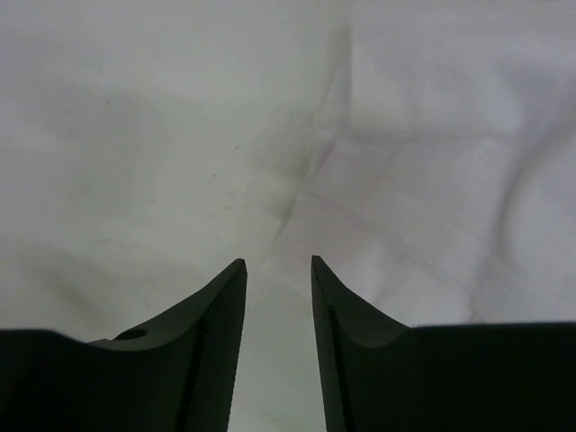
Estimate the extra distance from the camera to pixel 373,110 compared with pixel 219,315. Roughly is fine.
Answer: around 4 inches
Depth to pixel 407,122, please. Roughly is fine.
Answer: around 7 inches
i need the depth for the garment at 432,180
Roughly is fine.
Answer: around 7 inches
